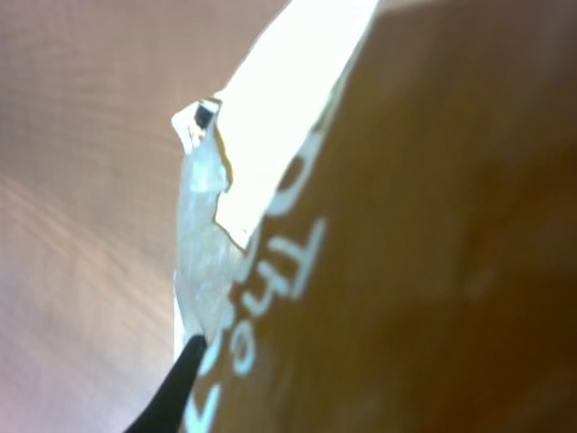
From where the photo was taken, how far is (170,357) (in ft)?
0.89

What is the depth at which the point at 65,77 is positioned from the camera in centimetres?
32.4

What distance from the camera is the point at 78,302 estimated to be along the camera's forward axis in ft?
0.95

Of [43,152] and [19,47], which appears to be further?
[19,47]

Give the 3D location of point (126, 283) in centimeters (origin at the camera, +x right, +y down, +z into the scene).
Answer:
(-12.1, 5.0, 28.5)

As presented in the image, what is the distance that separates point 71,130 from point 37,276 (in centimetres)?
12.2

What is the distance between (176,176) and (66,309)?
13.4cm

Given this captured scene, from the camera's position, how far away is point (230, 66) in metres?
0.30

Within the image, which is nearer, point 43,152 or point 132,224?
point 132,224

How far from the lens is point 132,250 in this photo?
0.29 meters

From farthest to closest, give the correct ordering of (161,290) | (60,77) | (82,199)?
(60,77), (82,199), (161,290)

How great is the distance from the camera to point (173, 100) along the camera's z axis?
30.1 cm

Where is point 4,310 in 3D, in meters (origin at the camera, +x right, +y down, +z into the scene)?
(-0.229, 0.076, 0.302)

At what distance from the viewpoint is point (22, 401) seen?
287 millimetres

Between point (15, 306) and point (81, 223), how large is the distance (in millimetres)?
86

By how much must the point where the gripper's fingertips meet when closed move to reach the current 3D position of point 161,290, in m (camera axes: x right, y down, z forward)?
(-0.088, 0.019, 0.184)

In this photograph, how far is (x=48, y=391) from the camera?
28.4cm

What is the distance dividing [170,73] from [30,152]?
139 millimetres

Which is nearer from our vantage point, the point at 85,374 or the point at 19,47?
the point at 85,374

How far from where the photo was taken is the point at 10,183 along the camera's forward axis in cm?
31.9

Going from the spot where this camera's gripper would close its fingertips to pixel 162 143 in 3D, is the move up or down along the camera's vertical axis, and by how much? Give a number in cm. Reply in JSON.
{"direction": "up", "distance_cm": 9.1}

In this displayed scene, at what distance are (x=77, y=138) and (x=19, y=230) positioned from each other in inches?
3.52

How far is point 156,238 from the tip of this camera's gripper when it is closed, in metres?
0.21

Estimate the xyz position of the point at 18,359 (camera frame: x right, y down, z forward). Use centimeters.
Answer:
(-21.1, 11.1, 29.4)

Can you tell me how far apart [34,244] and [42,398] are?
0.389 ft

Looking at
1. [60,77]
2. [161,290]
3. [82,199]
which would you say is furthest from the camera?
[60,77]
